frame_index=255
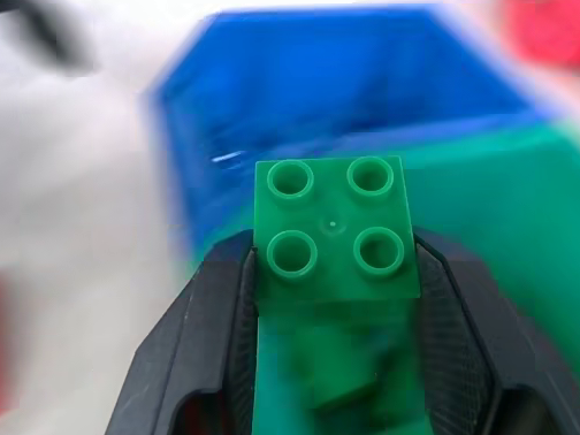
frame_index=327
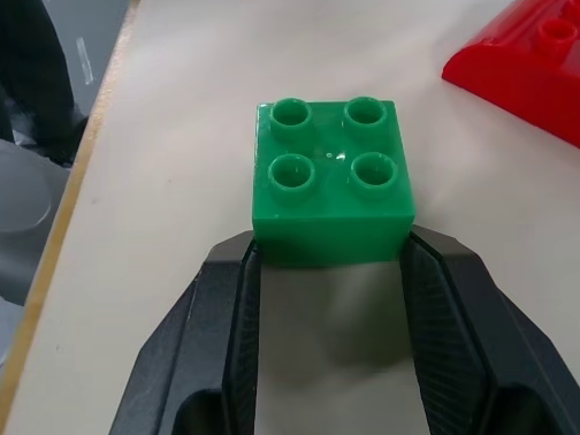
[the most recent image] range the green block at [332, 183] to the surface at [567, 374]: 0.048 metres.
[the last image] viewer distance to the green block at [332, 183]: 0.086 metres.
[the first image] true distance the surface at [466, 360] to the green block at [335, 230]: 0.036 metres.
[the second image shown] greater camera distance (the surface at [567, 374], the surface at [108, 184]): The surface at [108, 184].
